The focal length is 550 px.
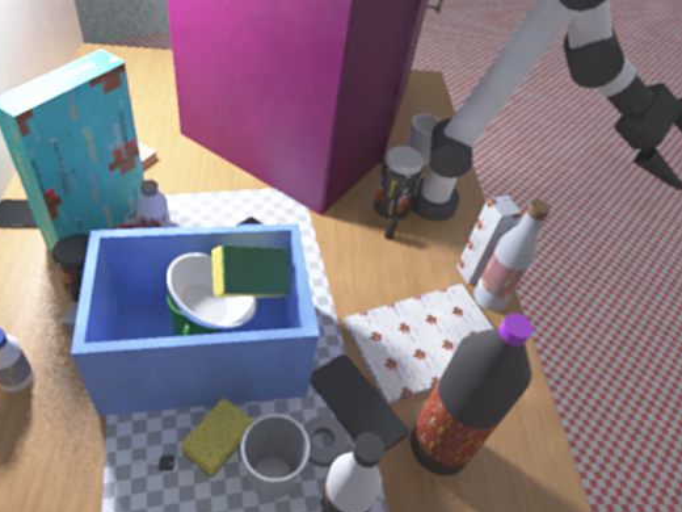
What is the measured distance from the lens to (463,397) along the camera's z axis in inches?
25.32

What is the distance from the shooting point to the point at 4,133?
0.76 m

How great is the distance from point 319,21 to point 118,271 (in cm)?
48.6

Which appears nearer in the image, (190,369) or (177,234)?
(190,369)

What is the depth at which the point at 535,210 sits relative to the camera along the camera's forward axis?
0.84 meters

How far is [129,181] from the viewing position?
978 millimetres

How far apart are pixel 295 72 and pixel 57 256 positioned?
1.554 feet

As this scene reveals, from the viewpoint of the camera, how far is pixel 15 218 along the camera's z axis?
0.98 meters

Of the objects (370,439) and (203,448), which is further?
(203,448)

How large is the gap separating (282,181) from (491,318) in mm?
473

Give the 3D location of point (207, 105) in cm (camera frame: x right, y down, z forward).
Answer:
(-26.8, -30.2, 109.3)

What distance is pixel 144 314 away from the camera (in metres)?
0.89

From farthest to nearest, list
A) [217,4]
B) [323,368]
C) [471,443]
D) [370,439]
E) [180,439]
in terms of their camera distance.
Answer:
[217,4]
[323,368]
[180,439]
[471,443]
[370,439]

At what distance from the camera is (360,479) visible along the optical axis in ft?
1.93

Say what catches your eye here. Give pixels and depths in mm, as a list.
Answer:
- box (487,236): 944 mm
- bottle (512,259): 898 mm
- sponge (217,437): 746 mm

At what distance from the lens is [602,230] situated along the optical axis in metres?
2.50

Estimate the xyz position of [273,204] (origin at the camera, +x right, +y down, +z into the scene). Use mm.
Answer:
(-136, -104, 1100)

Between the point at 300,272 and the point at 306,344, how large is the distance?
10.7 cm
